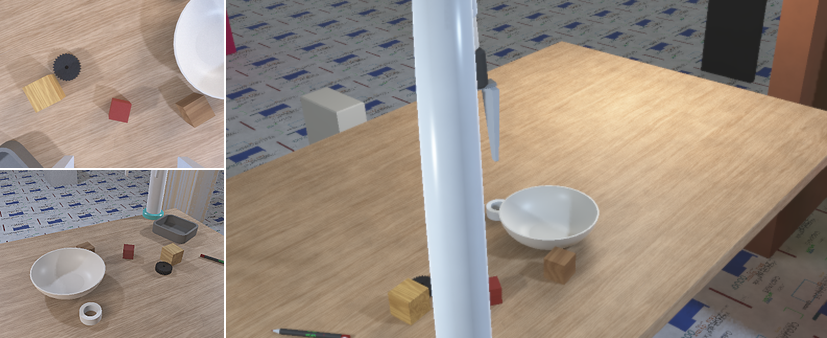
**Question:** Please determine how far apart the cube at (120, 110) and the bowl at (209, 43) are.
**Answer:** 203 millimetres

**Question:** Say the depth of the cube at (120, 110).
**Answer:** 361 millimetres

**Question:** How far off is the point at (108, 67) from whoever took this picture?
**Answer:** 388 millimetres

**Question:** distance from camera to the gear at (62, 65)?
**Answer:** 371 millimetres

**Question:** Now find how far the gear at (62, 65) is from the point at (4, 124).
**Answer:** 157 millimetres

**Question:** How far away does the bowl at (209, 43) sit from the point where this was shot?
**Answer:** 386 millimetres

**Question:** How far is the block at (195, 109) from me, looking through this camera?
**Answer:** 358 millimetres

